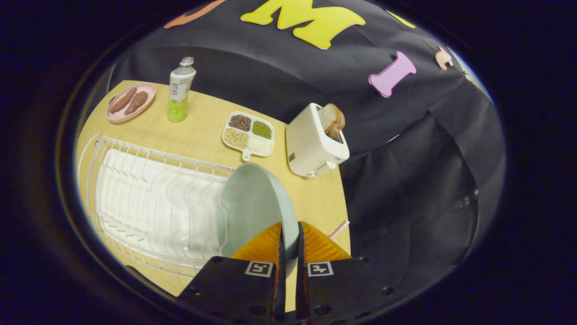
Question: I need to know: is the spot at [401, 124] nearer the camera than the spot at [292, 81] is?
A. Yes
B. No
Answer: B

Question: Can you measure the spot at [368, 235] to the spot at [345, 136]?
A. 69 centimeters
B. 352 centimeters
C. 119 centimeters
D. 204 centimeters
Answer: A

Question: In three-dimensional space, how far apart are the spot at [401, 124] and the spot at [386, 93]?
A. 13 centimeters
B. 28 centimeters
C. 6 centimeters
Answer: B

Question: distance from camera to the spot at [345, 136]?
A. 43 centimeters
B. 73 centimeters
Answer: B

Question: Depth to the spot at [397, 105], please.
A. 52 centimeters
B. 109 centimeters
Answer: A

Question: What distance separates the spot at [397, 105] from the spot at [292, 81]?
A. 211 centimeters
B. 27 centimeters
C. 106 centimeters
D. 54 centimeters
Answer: D

